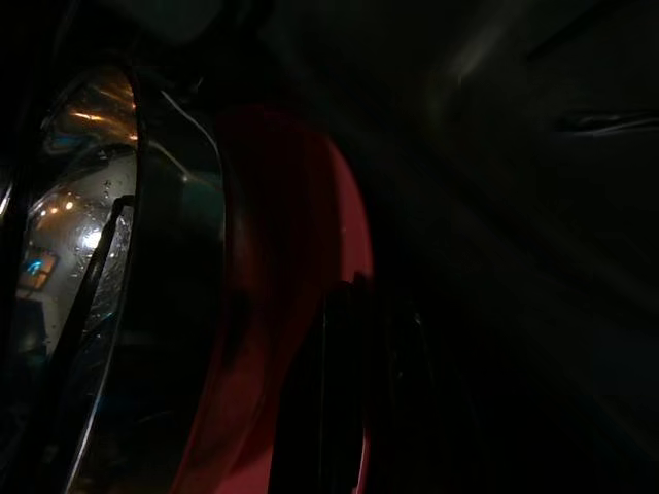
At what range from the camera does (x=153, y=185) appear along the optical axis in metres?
0.09

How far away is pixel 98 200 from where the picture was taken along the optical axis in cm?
19.2

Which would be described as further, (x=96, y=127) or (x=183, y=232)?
(x=96, y=127)

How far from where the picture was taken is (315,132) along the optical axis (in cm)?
14.3

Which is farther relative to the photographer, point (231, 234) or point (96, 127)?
point (96, 127)

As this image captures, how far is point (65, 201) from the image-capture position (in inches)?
7.92

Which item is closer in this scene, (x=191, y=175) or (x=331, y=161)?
(x=191, y=175)

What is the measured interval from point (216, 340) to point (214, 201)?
0.094 ft

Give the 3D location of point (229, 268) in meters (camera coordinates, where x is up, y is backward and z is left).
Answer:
(-0.005, -0.087, 0.021)

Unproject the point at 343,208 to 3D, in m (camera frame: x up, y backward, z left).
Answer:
(0.010, -0.125, -0.004)

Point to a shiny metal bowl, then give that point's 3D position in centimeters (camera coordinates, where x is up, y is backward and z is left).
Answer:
(72, 227), at (0.7, -19.8, 11.9)

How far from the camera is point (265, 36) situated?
27.4 centimetres

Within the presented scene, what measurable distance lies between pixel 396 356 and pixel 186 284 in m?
0.04

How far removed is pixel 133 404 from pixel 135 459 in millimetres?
11

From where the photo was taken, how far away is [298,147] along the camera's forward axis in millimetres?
145

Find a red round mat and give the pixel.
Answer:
(279, 310)

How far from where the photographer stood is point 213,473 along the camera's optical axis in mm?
93

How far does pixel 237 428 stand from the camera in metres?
0.09

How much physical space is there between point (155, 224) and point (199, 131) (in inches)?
1.17
